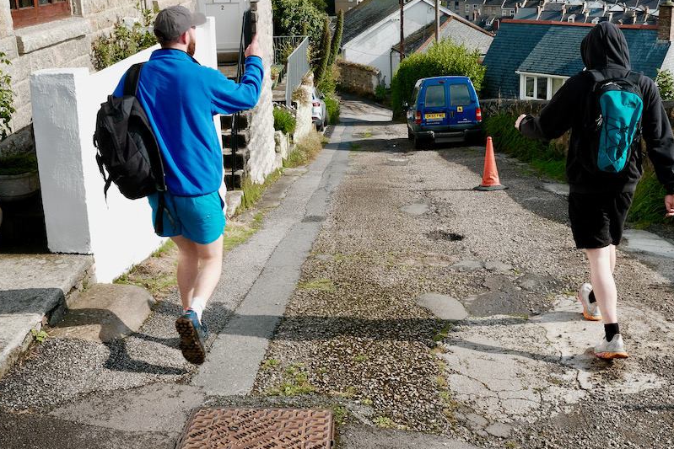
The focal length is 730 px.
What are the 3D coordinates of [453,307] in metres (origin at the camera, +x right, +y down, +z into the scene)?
(0.75, 0.53, 4.70)

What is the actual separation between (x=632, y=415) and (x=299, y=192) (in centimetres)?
674

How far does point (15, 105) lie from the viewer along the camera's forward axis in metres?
5.74

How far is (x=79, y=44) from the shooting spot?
6891 millimetres

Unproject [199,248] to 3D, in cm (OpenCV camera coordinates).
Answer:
(-71, 12, 381)

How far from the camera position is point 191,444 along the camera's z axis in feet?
10.2

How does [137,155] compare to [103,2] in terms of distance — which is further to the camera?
[103,2]

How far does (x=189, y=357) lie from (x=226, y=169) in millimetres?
5100

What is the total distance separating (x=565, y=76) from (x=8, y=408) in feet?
109

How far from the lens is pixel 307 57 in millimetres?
22881

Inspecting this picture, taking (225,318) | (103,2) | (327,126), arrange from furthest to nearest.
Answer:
1. (327,126)
2. (103,2)
3. (225,318)

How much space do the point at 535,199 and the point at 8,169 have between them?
5772 millimetres

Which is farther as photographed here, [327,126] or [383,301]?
[327,126]

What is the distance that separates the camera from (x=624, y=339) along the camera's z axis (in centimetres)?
412

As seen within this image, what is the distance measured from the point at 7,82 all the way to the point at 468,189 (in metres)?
6.11

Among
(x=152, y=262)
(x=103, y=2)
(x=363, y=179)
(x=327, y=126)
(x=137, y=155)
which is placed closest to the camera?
(x=137, y=155)

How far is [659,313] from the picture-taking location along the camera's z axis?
4.45m

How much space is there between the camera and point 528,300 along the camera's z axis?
4.83m

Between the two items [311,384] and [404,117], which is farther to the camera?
[404,117]

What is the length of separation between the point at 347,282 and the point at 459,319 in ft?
3.18

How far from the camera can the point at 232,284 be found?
5171mm

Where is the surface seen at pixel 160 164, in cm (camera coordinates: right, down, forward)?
(-85, -29, 355)

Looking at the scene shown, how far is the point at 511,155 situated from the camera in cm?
1399
